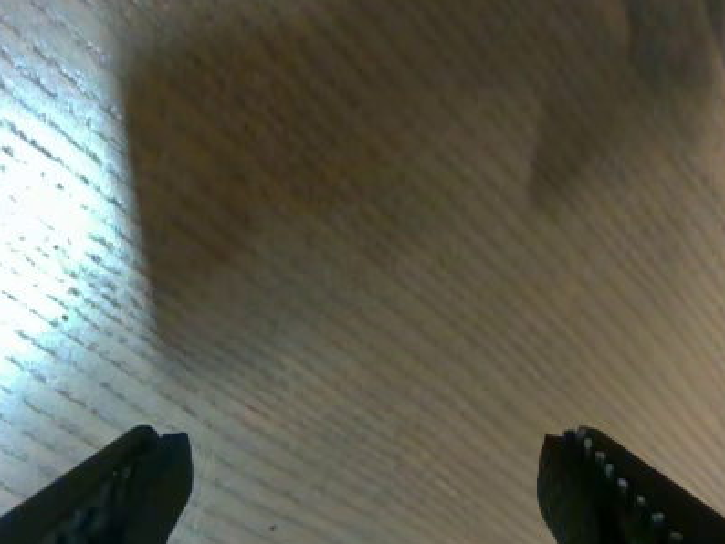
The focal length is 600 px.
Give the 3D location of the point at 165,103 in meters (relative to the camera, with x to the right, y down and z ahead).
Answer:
(-0.036, -0.031, 0.106)

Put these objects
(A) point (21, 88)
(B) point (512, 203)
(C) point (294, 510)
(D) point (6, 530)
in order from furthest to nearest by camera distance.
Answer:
(C) point (294, 510)
(B) point (512, 203)
(A) point (21, 88)
(D) point (6, 530)

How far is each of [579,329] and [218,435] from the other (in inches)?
3.63

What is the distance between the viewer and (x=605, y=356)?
0.513ft

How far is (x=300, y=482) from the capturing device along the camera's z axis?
0.149 meters

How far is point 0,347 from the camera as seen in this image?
117 millimetres

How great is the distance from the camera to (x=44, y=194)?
10.8cm

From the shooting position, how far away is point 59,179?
0.352 ft

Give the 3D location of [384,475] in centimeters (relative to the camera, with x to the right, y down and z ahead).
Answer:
(0.6, 5.2, 15.4)

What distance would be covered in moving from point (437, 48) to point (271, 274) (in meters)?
0.056

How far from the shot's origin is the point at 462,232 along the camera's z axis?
0.431 ft

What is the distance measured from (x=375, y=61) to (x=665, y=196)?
0.079 meters

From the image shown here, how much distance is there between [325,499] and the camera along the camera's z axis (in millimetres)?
153

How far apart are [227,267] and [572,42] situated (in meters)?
0.084

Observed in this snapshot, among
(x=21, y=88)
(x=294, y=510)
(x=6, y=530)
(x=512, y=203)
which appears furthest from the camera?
(x=294, y=510)

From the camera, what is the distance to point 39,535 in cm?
6.3

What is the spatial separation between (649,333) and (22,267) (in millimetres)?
148

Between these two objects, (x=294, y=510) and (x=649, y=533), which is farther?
(x=294, y=510)

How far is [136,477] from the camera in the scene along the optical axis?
0.086 meters

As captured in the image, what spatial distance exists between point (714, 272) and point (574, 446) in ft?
0.293

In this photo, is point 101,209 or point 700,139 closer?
point 101,209

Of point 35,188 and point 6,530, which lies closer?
point 6,530

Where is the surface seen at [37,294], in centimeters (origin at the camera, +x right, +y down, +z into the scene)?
(-6.3, 0.4, 11.5)
